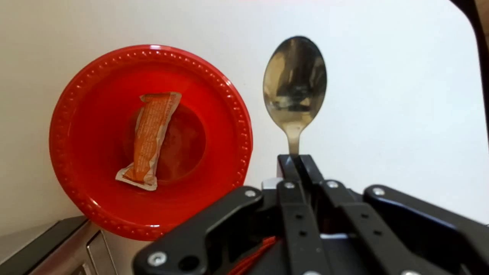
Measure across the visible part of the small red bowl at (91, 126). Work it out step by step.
True span ≈ 14.5 cm
Edge pixels: (63, 188), (231, 82)
Apparent span = √((231 - 63)² + (188 - 82)²) = 199 px
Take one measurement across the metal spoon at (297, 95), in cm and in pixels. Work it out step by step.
True span ≈ 3.9 cm
Edge pixels: (263, 78), (320, 106)
Apparent span = √((320 - 263)² + (106 - 78)²) = 64 px
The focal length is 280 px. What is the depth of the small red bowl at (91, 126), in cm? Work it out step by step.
Depth = focal length × true span / apparent span = 280 × 14.5 / 199 = 20.4 cm
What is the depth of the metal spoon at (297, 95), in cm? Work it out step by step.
Depth = focal length × true span / apparent span = 280 × 3.9 / 64 = 17.1 cm
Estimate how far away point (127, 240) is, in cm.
26.3
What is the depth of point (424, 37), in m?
0.279
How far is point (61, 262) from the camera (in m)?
0.170
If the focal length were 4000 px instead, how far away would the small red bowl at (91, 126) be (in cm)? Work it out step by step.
Depth = focal length × true span / apparent span = 4000 × 14.5 / 199 = 291.5 cm
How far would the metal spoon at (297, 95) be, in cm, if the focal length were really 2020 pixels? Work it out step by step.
Depth = focal length × true span / apparent span = 2020 × 3.9 / 64 = 123.1 cm
